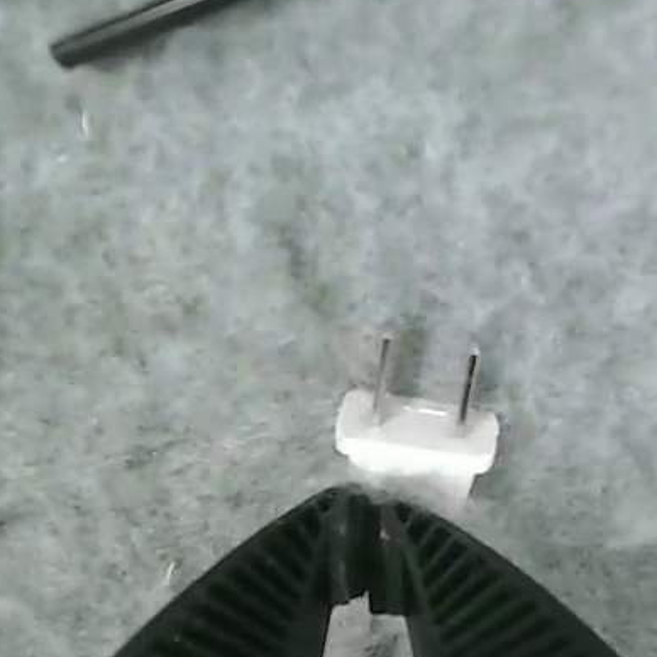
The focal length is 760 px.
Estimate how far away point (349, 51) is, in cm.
10.2
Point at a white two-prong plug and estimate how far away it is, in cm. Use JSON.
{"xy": [412, 439], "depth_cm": 12.1}
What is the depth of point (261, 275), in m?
0.116
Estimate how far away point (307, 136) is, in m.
0.107
